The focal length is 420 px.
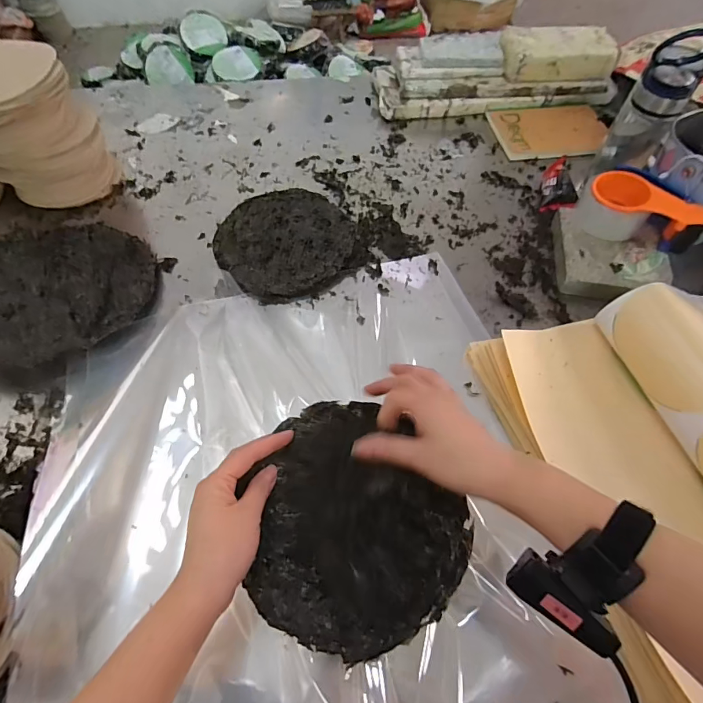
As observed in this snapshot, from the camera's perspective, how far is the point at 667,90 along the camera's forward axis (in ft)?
1.762

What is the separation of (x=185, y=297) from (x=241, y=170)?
28.0cm

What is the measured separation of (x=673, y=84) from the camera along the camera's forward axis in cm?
53.1

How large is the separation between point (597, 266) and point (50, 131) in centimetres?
76.5

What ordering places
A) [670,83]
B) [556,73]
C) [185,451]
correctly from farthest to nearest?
[556,73] → [670,83] → [185,451]

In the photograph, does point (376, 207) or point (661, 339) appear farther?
point (376, 207)

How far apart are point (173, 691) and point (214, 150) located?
2.494ft

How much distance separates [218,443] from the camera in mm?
456

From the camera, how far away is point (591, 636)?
0.275 m

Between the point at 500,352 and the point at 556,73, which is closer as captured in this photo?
the point at 500,352

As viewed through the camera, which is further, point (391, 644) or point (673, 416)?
point (673, 416)

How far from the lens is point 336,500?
1.155 feet

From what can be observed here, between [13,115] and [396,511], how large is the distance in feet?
2.116

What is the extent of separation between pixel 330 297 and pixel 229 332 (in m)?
0.152

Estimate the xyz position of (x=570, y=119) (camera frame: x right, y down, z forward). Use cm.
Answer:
(41.5, -44.0, 79.3)

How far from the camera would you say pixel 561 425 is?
1.546 feet

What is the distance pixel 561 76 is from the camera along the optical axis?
77.5cm

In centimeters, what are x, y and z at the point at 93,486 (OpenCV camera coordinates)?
(-26.4, 13.8, 42.9)

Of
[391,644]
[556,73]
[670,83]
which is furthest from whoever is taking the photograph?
[556,73]

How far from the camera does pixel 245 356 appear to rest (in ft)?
1.603

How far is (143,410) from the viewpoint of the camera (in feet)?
1.547

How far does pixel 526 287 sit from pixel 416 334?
18.7 cm

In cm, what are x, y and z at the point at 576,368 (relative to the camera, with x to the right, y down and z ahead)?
(27.3, 2.1, 50.8)
